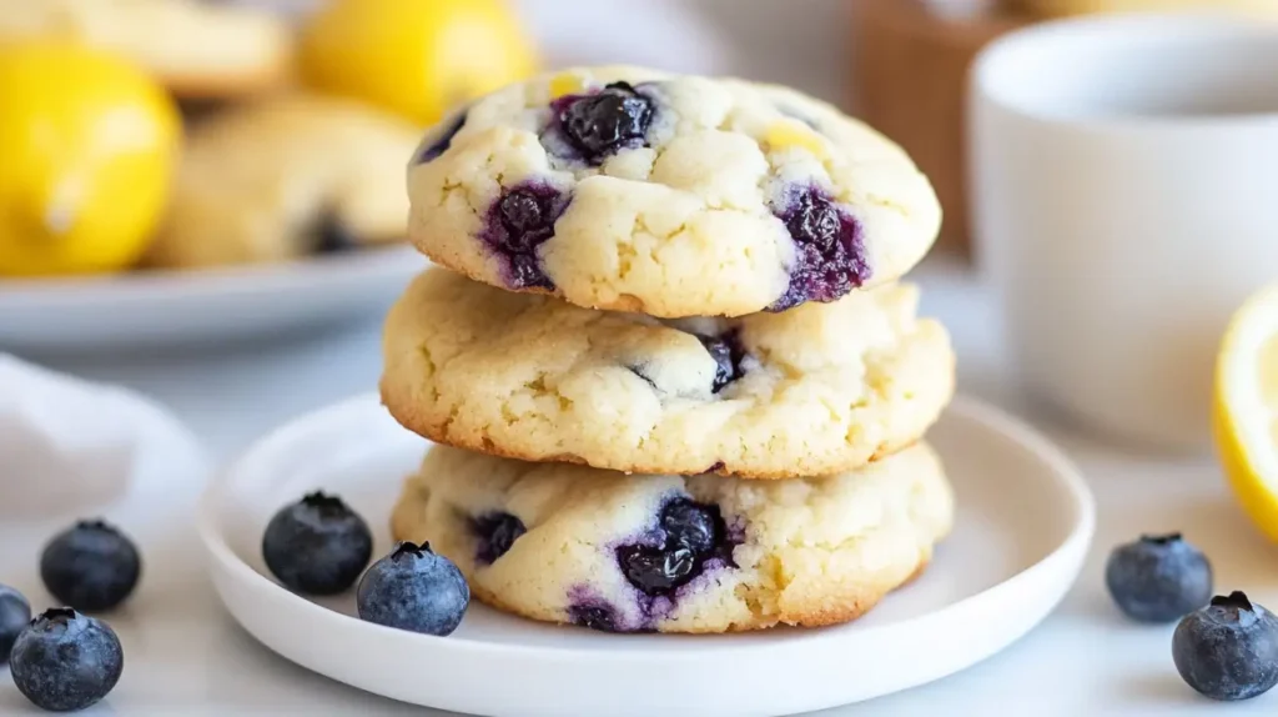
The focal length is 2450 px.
### The blueberry cookie at 664,380, length end to end?
7.4 cm.

### What's the grasp width for the blueberry on plate at 414,592?
1.4 cm.

### Quick check: how far is the top cookie at 667,194 from the bottom cookie at 679,540?
4.5 cm.

### Please, the length of the top cookie at 667,194?
6.8 cm.

### Where along the depth axis is the blueberry cookie at 664,380, counting from the camera?
31.3 cm.

